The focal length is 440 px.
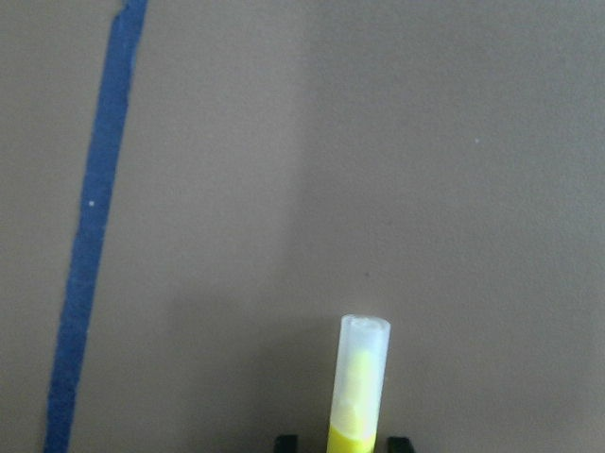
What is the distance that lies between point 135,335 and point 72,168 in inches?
2.35

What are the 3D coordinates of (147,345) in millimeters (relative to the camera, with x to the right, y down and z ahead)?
(-53, 41, 150)

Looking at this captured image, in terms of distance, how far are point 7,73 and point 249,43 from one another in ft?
0.259

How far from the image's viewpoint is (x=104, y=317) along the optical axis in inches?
5.85

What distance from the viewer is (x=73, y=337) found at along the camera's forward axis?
0.491 ft

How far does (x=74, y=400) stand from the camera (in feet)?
0.499

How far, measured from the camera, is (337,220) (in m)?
0.144

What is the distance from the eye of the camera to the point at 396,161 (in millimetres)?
142

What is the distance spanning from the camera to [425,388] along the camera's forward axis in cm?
15.0

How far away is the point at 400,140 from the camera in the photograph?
0.141 meters

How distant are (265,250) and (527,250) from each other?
0.087 meters

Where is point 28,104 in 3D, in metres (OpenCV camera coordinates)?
(-0.089, -0.039, 0.141)

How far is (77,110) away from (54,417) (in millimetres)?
106

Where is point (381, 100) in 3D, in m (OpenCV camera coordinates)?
(0.025, -0.040, 0.140)

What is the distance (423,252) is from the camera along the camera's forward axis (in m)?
0.145

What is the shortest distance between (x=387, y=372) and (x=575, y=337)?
6.5cm

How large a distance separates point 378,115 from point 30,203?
11.8 centimetres

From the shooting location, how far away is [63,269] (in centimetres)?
14.7
